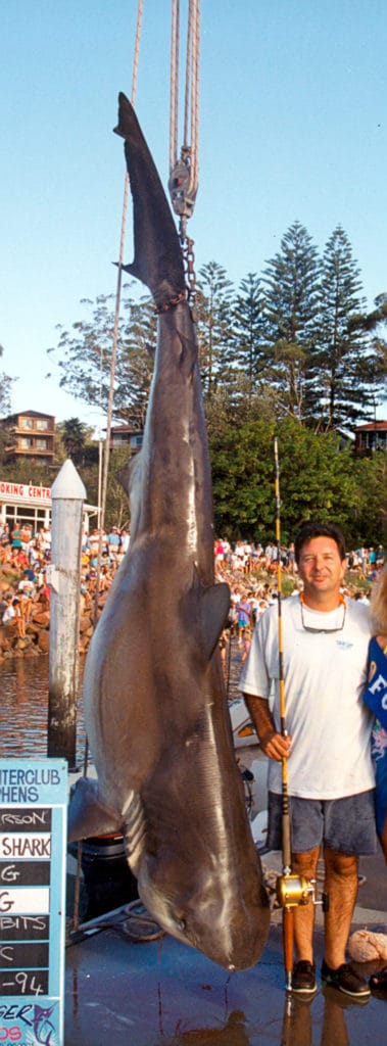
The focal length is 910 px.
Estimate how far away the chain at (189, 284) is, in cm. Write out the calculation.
Opposite edges: (185, 234), (196, 324)
Physical span ≈ 32.6 cm
Apparent span = sqrt((196 - 185)^2 + (324 - 234)^2) = 91 px
Distance from the camera = focal length * physical span / apparent span = 910 * 32.6 / 91 = 326.0 cm
